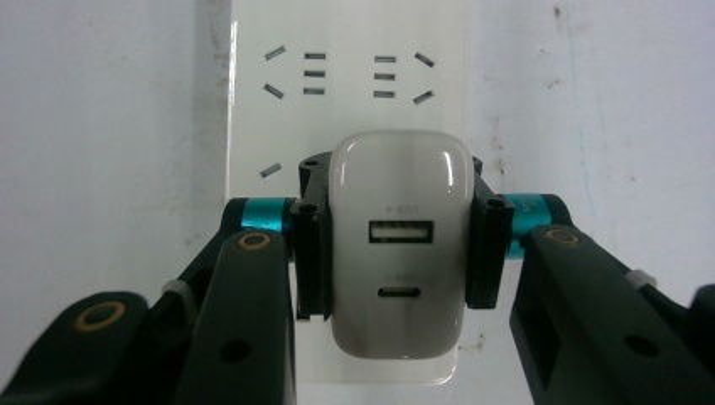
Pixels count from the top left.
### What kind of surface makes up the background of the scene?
A plain whitish surface with scuff marks

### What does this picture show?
A black robotic gripper with teal parts holds a white USB charger above a white power strip.

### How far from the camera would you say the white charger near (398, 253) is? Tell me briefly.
The depth is 9.1 centimetres.

